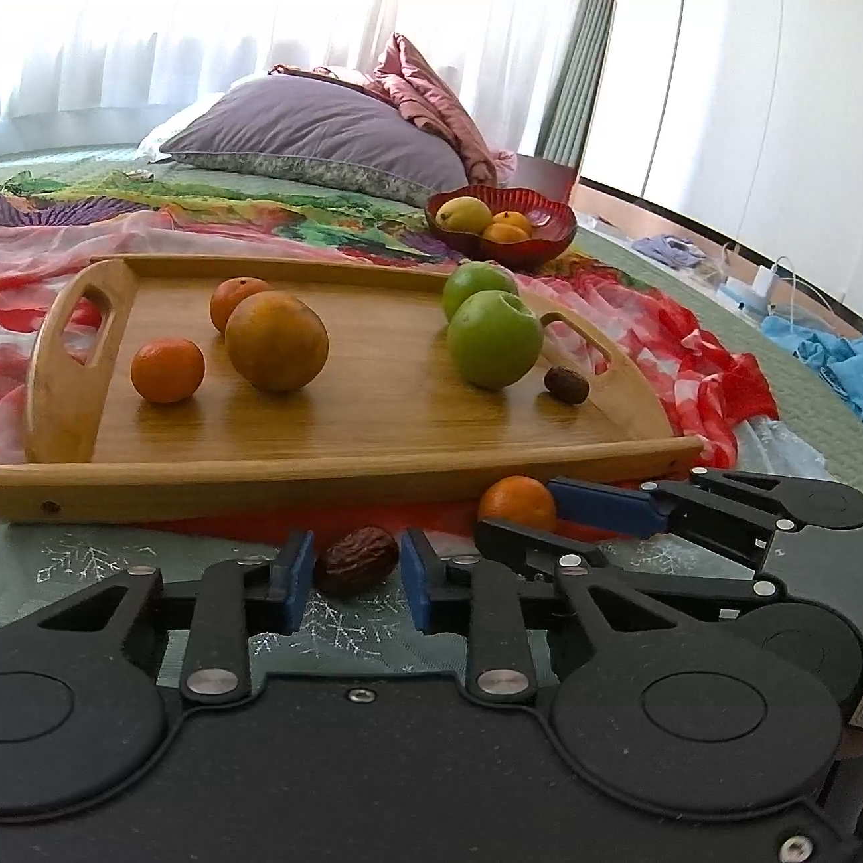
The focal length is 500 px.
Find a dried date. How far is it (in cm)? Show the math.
Pixel: (358, 561)
Edge pixels: (340, 540), (372, 588)
Size in pixels = √((372 − 340)² + (588 − 540)²) = 58 px
True size ≈ 2.0 cm
Distance = focal length × true size ÷ size in pixels = 500 × 2.0 ÷ 58 = 17.2 cm
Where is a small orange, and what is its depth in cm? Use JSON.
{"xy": [516, 501], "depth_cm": 18.8}
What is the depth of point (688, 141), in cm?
104.4
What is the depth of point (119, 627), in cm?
6.9
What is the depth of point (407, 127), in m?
0.926
